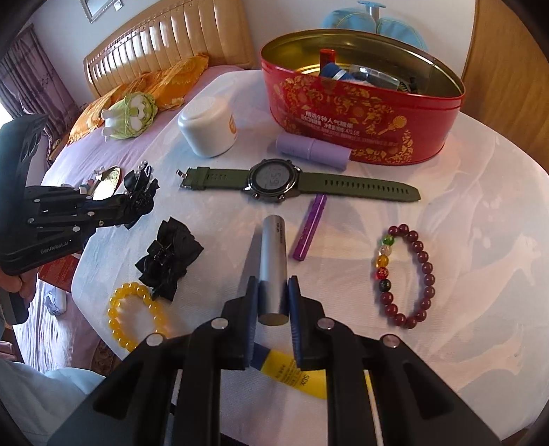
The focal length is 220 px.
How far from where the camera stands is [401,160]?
187mm

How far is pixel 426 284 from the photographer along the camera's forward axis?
5.26 inches

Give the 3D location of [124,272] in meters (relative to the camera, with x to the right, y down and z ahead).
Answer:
(-0.158, 0.051, 0.182)

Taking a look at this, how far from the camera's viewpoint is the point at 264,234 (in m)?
0.157

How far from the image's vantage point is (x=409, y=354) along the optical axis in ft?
0.181

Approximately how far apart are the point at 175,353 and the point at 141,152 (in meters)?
0.813

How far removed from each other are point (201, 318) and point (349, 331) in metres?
0.125

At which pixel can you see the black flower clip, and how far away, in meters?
[169,255], 0.156 meters

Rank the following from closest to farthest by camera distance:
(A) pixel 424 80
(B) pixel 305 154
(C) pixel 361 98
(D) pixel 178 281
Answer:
(C) pixel 361 98 → (D) pixel 178 281 → (B) pixel 305 154 → (A) pixel 424 80

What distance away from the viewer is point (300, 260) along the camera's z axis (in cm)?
16.3

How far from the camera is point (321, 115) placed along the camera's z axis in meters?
0.175

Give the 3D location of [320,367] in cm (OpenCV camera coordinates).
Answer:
(1.7, 5.3, 6.5)

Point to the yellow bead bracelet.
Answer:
[132, 314]

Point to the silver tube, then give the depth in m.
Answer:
(272, 262), 0.134 m

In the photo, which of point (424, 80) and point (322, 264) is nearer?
point (322, 264)

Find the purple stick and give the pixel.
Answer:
(309, 227)

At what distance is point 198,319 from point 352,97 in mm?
216

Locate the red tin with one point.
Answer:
(360, 115)

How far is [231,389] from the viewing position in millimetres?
123

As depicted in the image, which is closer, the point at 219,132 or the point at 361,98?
the point at 361,98

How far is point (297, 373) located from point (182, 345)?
83mm

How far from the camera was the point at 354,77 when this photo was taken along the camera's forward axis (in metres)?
0.225

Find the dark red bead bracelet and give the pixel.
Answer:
[412, 276]
